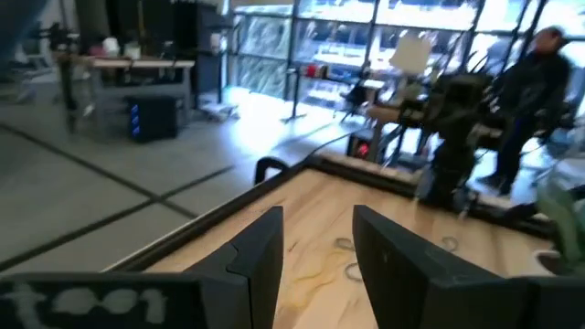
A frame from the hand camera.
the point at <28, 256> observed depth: 1.52 metres
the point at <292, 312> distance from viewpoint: 0.39 metres
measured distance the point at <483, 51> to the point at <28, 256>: 4.36 metres
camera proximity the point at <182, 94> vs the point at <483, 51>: the point at <483, 51>
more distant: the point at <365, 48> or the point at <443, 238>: the point at <365, 48>
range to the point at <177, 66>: 3.66 metres
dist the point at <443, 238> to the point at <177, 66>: 3.80 metres
